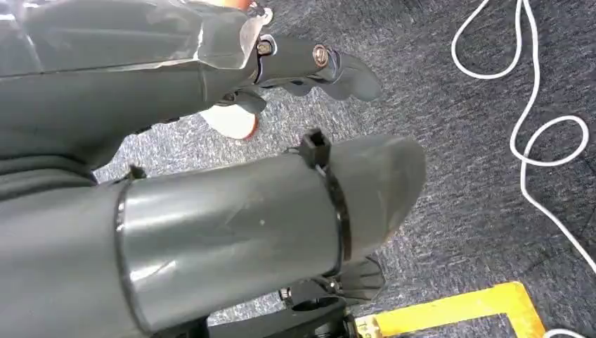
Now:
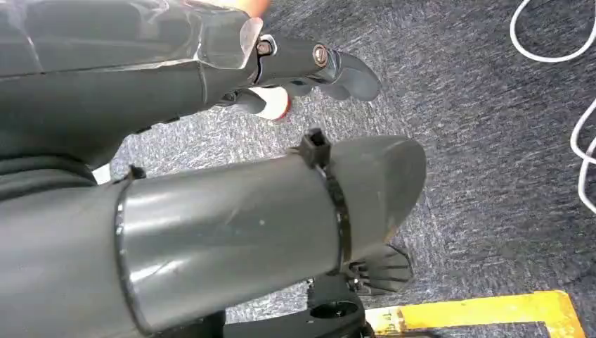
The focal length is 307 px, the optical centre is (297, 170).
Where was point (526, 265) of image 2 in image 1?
[485, 261]
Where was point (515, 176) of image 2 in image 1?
[468, 179]
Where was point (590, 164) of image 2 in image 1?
[527, 164]
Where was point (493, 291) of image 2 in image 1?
[459, 289]
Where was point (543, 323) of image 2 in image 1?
[505, 314]
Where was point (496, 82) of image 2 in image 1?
[444, 97]
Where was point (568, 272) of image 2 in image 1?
[521, 264]
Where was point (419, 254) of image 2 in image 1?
[389, 260]
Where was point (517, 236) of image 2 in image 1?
[475, 235]
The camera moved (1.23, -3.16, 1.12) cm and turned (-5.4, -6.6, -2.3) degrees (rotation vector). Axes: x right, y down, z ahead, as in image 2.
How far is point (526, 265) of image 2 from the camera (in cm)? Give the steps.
Match in image 1: (485, 261)
Lens distortion: small
With the camera's turn undone = (485, 261) rotated by (5.4, 6.6, 2.3) degrees = (528, 245)
Parallax in y = 245 - 265 = -20 px
Pixels from centre = 245 - 170 = 75 px
Depth = (focal length * move down - pixels from centre * move ahead) / parallax = (307 * (-3.16) - 75 * 1.12) / (-20) = (-970.12 - 84) / (-20) = -1054.12 / (-20) = 52.7 cm
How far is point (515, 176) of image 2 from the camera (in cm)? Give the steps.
Match in image 1: (468, 179)
Lens distortion: small
With the camera's turn undone = (468, 179) rotated by (5.4, 6.6, 2.3) degrees = (518, 158)
Parallax in y = 158 - 176 = -18 px
Pixels from centre = 158 - 170 = -12 px
Depth = (focal length * move down - pixels from centre * move ahead) / parallax = (307 * (-3.16) - (-12) * 1.12) / (-18) = (-970.12 - (-13.44)) / (-18) = -956.68 / (-18) = 53.1 cm
